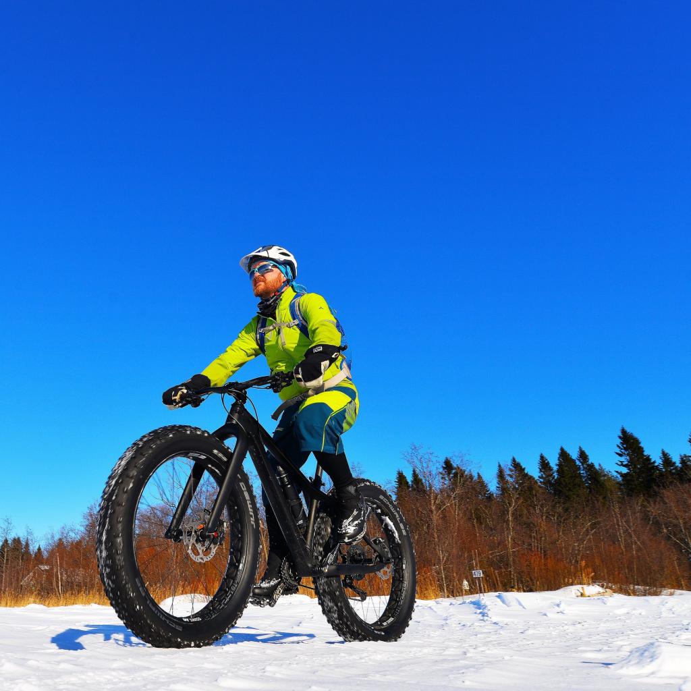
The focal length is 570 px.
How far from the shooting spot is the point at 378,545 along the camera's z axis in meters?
4.09

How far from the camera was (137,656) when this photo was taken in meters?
2.19

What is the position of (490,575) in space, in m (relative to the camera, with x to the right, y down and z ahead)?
(6.63, 10.52, 26.05)

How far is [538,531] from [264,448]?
125 ft

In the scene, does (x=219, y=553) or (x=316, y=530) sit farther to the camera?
(x=316, y=530)

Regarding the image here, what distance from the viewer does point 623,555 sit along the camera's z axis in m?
27.8

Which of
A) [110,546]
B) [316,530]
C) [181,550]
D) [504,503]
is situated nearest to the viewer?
[110,546]

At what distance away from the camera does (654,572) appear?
23859 mm

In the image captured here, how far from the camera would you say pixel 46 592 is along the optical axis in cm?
2450

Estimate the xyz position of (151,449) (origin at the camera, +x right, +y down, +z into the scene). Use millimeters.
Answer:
(-862, 460, 2529)

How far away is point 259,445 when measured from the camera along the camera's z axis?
321 centimetres

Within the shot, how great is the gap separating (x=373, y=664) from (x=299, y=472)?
1.34 m

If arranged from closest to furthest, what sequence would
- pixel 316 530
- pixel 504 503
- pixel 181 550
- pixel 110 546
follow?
pixel 110 546 < pixel 181 550 < pixel 316 530 < pixel 504 503

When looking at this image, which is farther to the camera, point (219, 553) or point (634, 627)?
point (634, 627)

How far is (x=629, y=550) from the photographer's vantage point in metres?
38.1

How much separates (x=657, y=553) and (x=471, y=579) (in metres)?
16.0

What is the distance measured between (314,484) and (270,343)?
96cm

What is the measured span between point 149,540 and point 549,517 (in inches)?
2018

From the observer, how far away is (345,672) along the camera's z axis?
2049 mm

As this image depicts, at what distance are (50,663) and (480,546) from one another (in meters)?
30.2

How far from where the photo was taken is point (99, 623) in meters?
4.73

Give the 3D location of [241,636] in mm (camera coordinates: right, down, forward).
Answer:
(-692, 1929, 3779)

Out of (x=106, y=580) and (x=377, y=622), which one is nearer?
(x=106, y=580)
